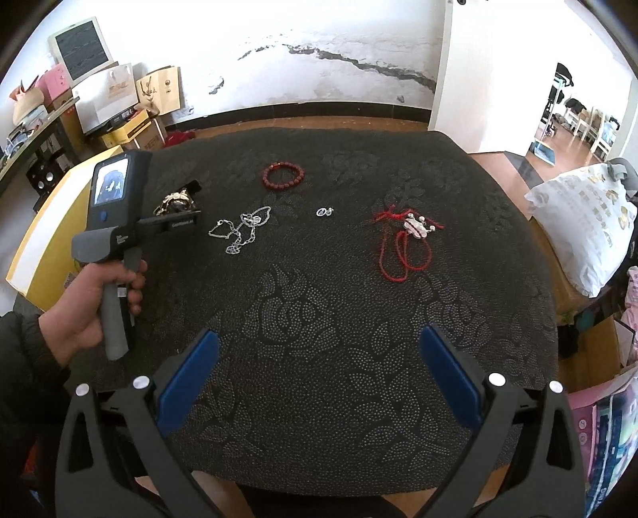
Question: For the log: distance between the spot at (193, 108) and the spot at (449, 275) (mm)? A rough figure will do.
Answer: approx. 1890 mm

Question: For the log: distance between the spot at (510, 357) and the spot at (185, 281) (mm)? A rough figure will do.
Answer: approx. 377 mm

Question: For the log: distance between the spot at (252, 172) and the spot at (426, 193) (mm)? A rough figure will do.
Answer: approx. 269 mm

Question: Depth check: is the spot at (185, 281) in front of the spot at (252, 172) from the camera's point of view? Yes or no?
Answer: yes

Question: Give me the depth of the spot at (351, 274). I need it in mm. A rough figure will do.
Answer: approx. 254 mm

